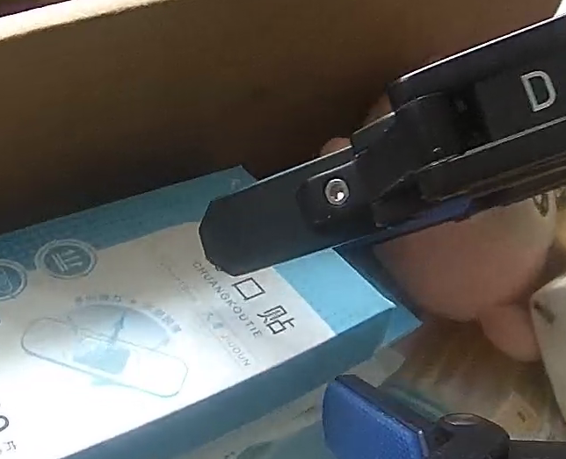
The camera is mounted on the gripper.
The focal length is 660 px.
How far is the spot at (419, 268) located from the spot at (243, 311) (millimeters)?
99 millimetres
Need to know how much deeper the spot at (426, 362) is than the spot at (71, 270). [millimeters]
91 millimetres
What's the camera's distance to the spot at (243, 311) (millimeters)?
149 millimetres
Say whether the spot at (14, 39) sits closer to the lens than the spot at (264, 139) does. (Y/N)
Y
